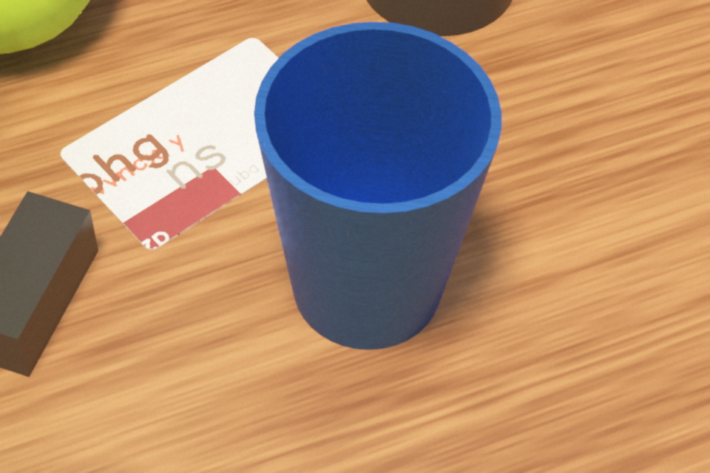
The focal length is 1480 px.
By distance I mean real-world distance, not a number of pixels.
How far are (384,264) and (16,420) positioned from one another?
0.412ft

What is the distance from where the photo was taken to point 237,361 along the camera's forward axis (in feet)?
1.52

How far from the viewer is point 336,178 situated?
18.45 inches

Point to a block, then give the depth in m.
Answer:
(40, 275), 0.452 m

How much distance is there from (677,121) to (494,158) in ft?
0.23

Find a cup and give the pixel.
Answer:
[374,148]

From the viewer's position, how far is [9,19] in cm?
49.4

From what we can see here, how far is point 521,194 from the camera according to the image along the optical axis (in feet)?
1.65

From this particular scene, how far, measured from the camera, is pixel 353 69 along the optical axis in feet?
1.44

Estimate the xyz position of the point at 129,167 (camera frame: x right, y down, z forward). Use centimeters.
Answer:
(-7.7, -2.4, 50.5)

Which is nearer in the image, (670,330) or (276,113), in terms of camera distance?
(276,113)

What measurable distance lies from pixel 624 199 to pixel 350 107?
0.11 meters

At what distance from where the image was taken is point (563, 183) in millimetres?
507

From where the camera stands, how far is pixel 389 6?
54.2 cm

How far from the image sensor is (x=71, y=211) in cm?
46.6

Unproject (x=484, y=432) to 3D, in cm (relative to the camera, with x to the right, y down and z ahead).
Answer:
(4.0, 6.0, 45.1)

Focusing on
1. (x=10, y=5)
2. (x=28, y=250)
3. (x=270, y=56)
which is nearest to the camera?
(x=28, y=250)

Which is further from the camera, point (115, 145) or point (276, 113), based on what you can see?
point (115, 145)

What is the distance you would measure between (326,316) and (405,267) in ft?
0.14
